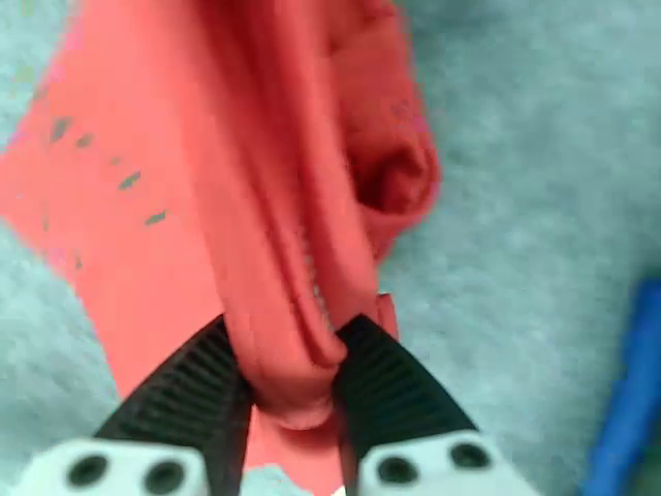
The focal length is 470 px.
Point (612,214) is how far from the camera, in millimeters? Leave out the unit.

181

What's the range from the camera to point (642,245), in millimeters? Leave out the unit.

186

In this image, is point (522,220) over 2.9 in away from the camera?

yes

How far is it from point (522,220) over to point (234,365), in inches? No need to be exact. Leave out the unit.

5

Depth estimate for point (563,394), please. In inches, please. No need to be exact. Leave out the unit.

9

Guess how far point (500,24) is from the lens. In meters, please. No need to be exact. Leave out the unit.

0.15

